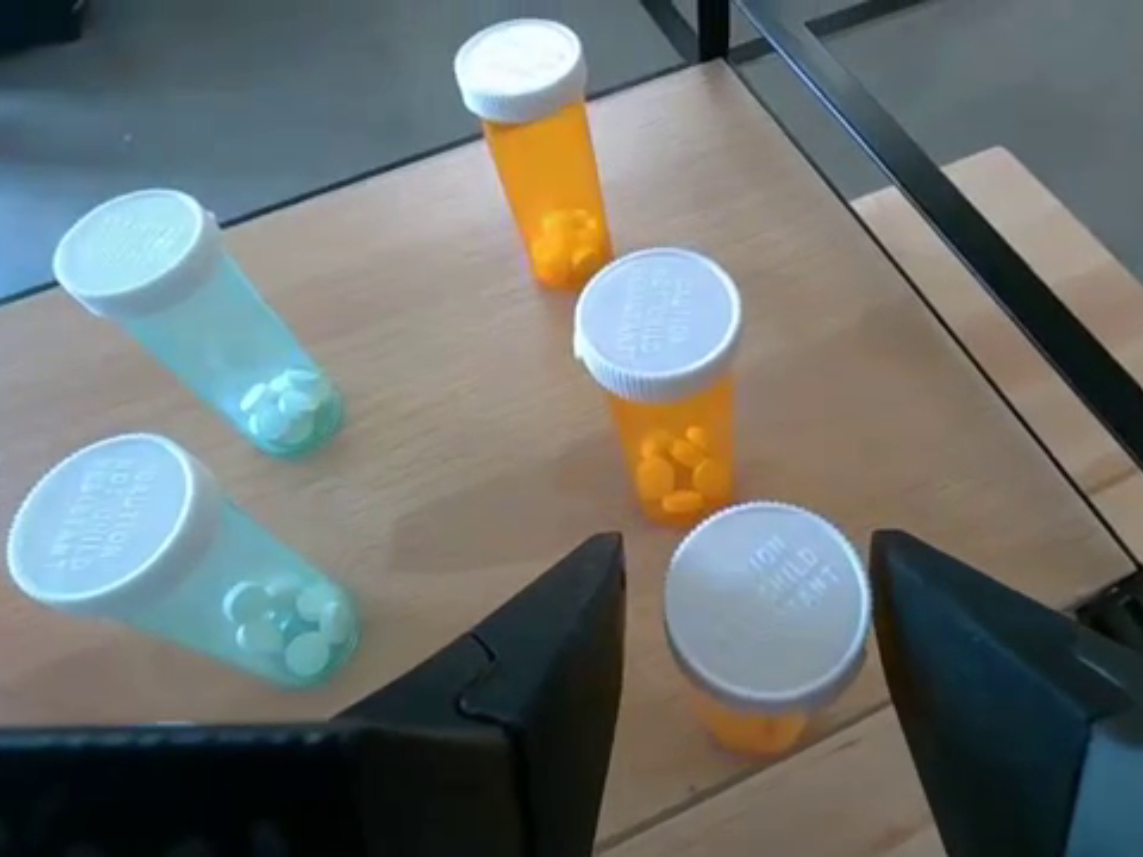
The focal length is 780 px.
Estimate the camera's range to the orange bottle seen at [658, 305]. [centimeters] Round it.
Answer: 13 centimeters from the camera.
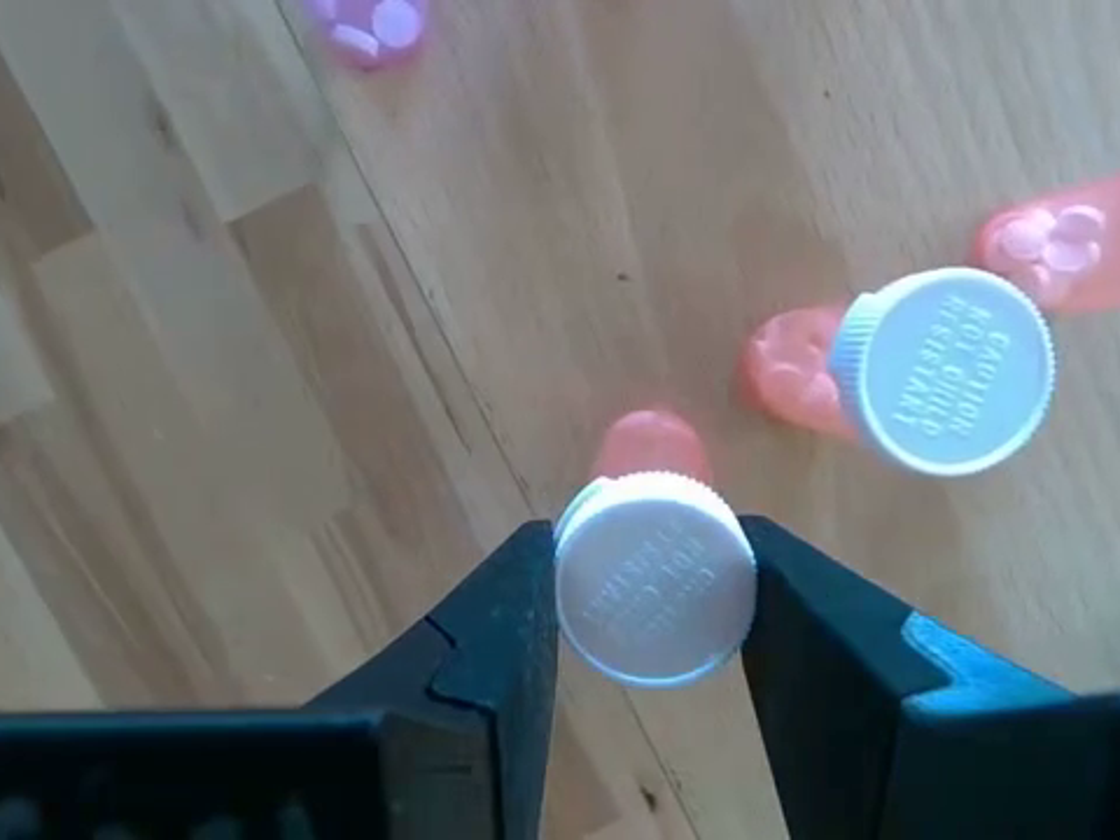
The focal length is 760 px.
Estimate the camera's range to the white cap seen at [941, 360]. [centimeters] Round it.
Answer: 10 centimeters from the camera.
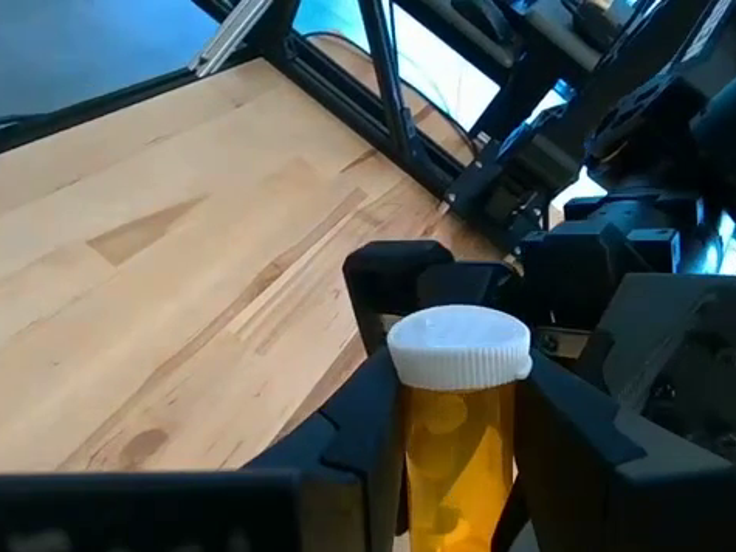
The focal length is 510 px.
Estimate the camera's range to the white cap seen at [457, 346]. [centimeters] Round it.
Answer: 9 centimeters from the camera.
